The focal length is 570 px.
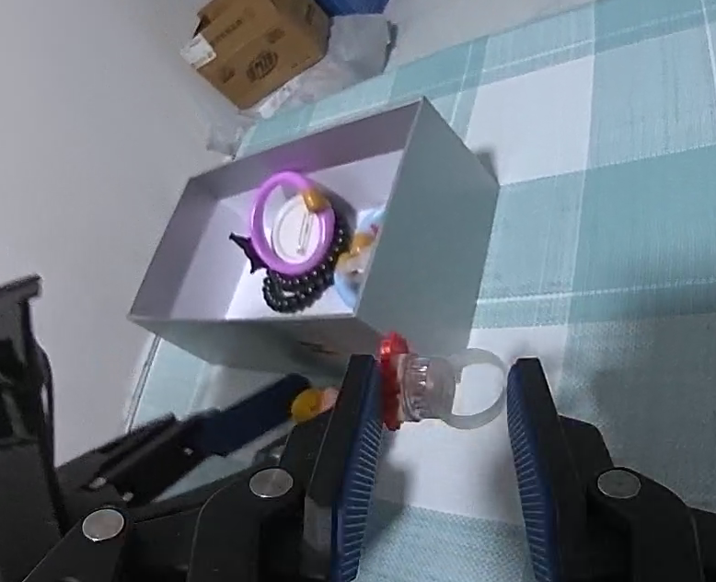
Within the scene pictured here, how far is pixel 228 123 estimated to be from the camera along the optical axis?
1262mm

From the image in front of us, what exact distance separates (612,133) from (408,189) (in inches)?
3.82

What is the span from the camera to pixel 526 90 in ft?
0.88

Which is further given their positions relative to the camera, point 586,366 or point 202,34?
point 202,34

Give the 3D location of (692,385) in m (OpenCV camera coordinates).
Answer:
(0.103, 0.032, 0.154)

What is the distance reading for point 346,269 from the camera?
0.28 meters

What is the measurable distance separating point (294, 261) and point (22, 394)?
187 mm

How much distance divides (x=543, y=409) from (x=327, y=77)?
1128mm

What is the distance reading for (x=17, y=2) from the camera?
90.7 centimetres

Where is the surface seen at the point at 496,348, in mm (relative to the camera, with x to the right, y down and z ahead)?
(53, 23, 214)

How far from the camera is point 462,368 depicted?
5.35 inches

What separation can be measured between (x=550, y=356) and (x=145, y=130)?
3.839 ft

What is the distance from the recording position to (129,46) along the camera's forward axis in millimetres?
1116

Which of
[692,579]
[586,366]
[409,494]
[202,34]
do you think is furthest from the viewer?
[202,34]

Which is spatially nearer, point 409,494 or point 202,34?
point 409,494

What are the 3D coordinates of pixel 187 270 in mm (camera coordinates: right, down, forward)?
(-103, -11, 330)

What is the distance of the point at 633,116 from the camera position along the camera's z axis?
21.5 centimetres

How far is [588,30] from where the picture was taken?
10.13 inches

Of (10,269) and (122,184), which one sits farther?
(122,184)

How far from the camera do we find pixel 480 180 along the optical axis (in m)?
0.24

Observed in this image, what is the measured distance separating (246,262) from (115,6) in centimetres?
105.9

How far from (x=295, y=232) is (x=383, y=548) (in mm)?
171

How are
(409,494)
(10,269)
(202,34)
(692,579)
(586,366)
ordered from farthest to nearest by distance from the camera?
(202,34)
(10,269)
(409,494)
(586,366)
(692,579)
